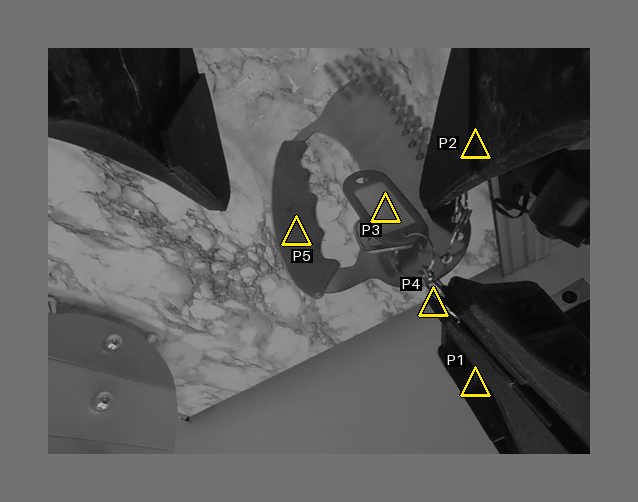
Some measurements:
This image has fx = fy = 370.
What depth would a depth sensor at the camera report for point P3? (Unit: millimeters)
roughly 147 mm
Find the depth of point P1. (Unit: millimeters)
roughly 179 mm
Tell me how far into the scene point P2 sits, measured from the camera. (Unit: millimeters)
roughly 101 mm
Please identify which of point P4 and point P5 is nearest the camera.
point P4
